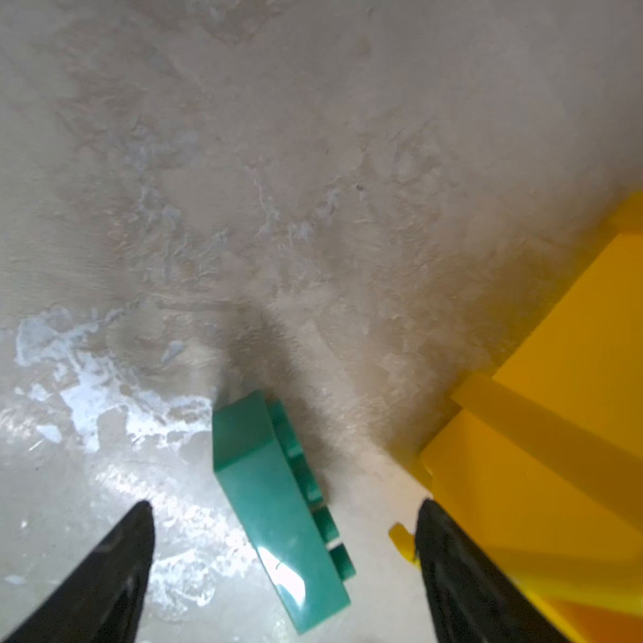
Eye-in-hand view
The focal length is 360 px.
Prompt: How far forward must the end effector still travel before its fingertips come level with the dark teal lego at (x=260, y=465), in centimeters? A rough figure will do. Say it as you would aloud.
Response: One centimetre.

Prompt: Give the straight-line distance between the yellow bin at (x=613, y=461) and the tool tip. Report lengths in centimeters. A rough figure will do. Say it as you would aloud.
Response: Eight centimetres.

